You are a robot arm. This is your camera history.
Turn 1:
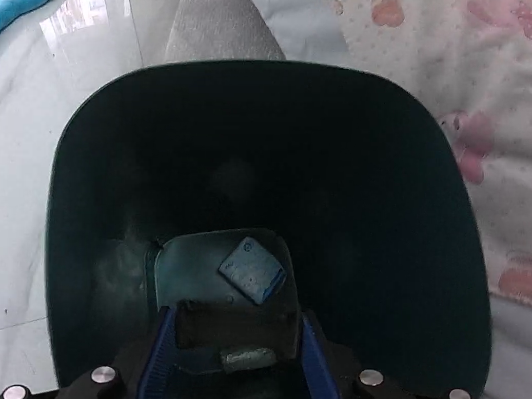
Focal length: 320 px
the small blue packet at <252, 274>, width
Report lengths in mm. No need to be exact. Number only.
72
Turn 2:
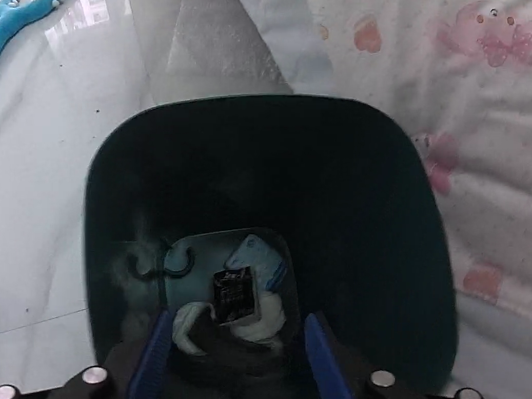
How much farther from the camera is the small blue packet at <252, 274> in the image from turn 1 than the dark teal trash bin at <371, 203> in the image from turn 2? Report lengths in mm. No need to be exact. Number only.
126
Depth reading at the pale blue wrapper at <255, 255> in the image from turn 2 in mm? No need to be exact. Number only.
422
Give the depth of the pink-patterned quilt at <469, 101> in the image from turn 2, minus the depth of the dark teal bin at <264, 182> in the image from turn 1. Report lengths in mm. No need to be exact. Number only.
-158
